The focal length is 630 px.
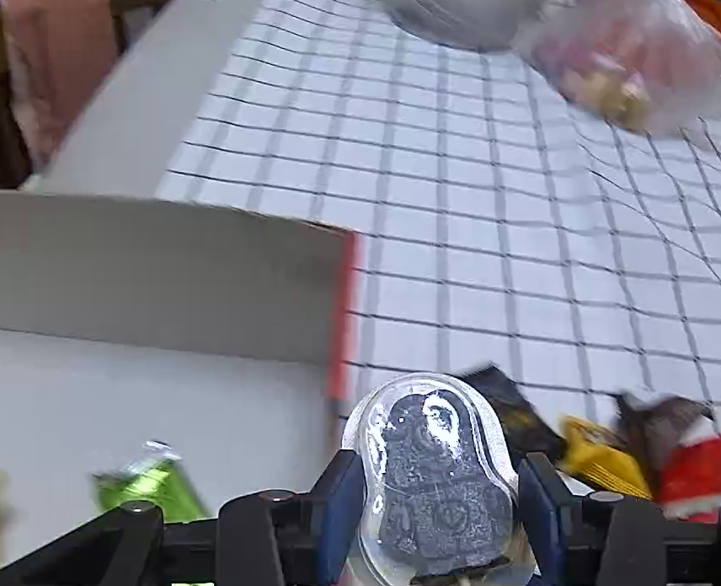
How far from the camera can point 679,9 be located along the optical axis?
0.520 metres

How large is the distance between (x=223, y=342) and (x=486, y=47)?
0.494 m

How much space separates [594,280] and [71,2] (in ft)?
2.254

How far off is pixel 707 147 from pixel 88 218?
0.615 m

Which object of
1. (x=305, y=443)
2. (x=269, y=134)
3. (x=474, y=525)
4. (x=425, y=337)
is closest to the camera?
(x=474, y=525)

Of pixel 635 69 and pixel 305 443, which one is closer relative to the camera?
pixel 305 443

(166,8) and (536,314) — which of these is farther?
(166,8)

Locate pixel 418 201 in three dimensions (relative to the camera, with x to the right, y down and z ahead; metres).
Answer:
(0.044, -0.071, 0.479)

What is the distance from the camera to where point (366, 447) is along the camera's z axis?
152 millimetres

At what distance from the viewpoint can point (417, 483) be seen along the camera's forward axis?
144 millimetres

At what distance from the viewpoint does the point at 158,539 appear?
88 mm

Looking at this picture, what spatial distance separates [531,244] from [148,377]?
286 millimetres

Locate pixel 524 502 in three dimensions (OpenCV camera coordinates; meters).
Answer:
(0.036, 0.047, 0.132)

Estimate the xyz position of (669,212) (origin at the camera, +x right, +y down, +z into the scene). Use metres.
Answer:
(0.273, -0.074, 0.511)

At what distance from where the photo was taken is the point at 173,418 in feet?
1.088

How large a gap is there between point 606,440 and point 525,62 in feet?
1.579

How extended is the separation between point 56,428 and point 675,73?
2.020 feet

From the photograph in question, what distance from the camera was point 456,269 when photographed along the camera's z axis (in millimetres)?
433

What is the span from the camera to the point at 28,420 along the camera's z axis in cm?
31.7

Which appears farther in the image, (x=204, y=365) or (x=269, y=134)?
(x=269, y=134)

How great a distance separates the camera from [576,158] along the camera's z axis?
1.765ft

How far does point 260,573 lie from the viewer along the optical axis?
7.6cm

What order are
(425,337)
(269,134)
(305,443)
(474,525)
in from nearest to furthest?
(474,525)
(305,443)
(425,337)
(269,134)
